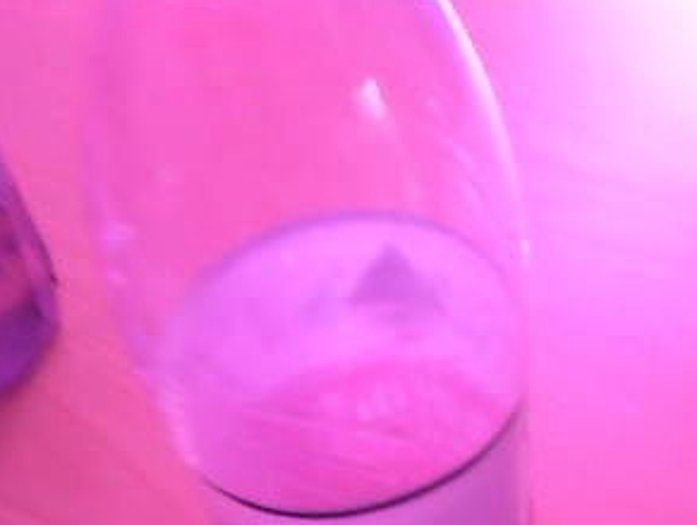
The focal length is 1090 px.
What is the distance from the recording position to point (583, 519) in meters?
0.293

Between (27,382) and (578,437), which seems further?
(27,382)

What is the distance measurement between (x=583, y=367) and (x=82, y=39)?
29.8 centimetres

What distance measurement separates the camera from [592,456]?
307 millimetres

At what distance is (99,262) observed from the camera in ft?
1.323

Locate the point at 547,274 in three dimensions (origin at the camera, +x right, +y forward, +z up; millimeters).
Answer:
(66, 362, -4)

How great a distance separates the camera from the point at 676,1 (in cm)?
46.2

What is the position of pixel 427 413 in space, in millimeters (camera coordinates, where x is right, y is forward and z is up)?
(11, 150, -21)

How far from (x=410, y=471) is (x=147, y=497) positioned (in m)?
0.189

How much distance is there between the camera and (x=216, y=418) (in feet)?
0.494

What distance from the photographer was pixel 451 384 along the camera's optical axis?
0.502ft

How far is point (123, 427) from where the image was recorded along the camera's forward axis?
13.56 inches

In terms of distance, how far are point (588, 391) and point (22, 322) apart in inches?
7.07

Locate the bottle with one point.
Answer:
[326, 348]

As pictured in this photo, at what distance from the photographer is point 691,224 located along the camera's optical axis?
36.8 centimetres
